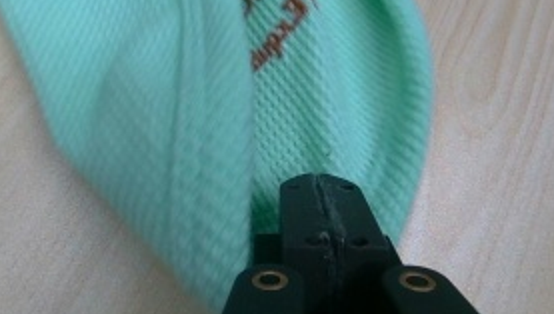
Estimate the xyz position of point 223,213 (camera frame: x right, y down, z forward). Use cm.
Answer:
(-1.1, 1.1, 8.5)

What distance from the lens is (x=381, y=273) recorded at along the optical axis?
0.241 ft

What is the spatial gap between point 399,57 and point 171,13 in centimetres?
6.2

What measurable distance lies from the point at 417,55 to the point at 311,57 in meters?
0.036

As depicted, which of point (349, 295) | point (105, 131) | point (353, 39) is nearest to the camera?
point (349, 295)

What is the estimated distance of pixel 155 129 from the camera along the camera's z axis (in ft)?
0.300

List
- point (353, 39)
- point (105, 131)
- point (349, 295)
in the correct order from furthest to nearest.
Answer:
1. point (353, 39)
2. point (105, 131)
3. point (349, 295)

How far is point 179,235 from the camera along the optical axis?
0.085 meters

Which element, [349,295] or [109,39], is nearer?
[349,295]

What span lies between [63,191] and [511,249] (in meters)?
0.123

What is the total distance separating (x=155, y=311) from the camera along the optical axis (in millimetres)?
100

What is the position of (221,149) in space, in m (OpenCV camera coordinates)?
(-0.011, -0.002, 0.089)

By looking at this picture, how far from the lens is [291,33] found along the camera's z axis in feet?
0.344

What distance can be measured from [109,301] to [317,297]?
0.054 meters

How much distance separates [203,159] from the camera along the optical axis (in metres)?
0.088

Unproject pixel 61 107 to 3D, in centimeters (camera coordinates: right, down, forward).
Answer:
(-5.0, -1.2, 10.1)

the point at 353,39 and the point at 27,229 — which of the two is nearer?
the point at 27,229

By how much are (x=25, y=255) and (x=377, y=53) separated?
0.343 ft

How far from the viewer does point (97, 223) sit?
10.5 centimetres

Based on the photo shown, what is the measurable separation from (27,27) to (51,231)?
50mm

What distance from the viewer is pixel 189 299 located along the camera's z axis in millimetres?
96

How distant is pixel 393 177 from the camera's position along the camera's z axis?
103 millimetres

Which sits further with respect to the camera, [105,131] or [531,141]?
[531,141]
